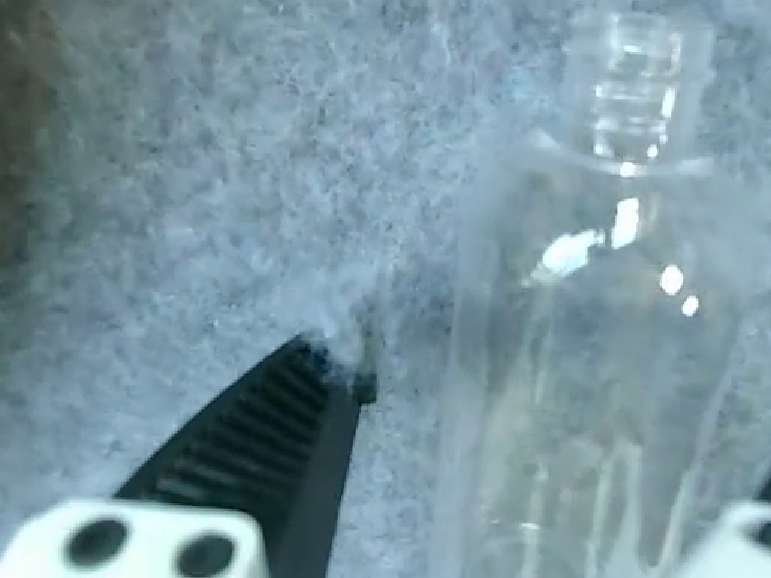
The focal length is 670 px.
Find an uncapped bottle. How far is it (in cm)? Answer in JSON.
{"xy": [619, 234], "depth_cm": 11.4}
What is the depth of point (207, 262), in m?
0.128
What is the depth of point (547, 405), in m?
0.128
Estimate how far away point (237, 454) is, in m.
0.093
